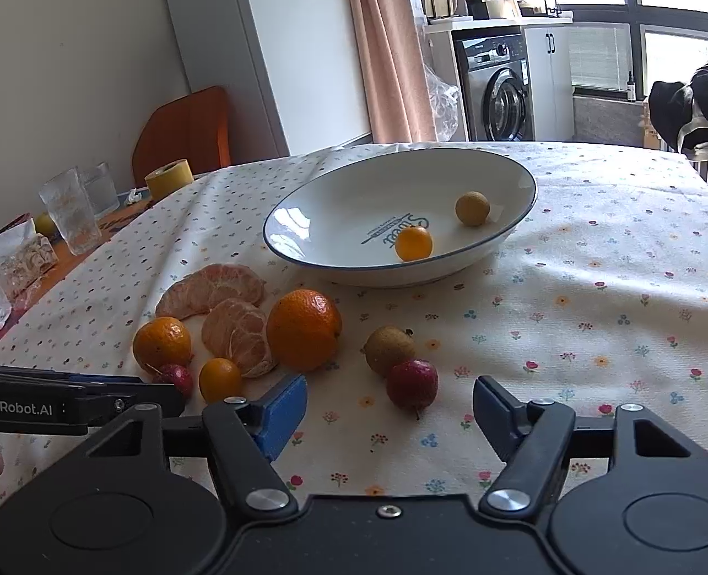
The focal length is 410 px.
Camera-to-surface at 704,253 range in inches?
8.3
What distance separates the surface at 575,68 from the camera in inches?
86.4
Please report the distance between the lens and the surface at 447,64. Report lengths in inches.
57.1
